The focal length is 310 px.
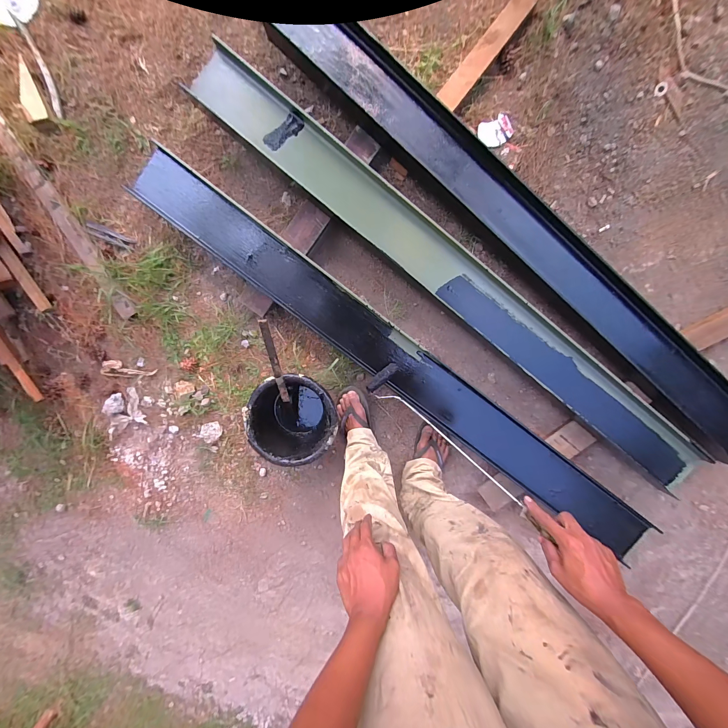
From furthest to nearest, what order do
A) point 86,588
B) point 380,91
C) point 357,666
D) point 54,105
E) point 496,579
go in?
point 86,588
point 54,105
point 380,91
point 496,579
point 357,666

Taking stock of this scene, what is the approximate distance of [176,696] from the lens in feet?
3.732

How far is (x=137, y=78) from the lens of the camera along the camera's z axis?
0.916m

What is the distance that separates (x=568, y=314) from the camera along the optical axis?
2.940ft

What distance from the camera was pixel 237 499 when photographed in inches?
40.75

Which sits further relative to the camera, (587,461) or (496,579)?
(587,461)

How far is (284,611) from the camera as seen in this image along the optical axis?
109.1 cm

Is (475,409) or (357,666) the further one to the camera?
(475,409)

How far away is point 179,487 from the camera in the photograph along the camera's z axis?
103.2cm

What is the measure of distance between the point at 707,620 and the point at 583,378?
108.2 cm

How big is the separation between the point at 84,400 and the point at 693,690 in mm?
1447

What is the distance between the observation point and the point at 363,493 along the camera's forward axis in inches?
28.22

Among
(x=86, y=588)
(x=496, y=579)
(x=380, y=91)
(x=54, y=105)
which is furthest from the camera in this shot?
(x=86, y=588)

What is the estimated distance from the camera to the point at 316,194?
81.2 centimetres

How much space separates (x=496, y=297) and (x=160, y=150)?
997mm

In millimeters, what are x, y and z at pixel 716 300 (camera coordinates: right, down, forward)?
(1105, -199, 963)

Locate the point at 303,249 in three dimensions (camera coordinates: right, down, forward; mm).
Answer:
(-174, -329, 887)

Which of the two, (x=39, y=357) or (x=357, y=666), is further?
(x=39, y=357)

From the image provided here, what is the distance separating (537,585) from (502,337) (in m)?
0.621

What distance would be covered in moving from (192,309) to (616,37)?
146.7cm

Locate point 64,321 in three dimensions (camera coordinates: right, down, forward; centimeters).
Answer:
(-93.7, -13.3, 96.0)

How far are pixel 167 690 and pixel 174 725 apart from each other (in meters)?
0.157

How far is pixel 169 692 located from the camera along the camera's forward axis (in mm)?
1134
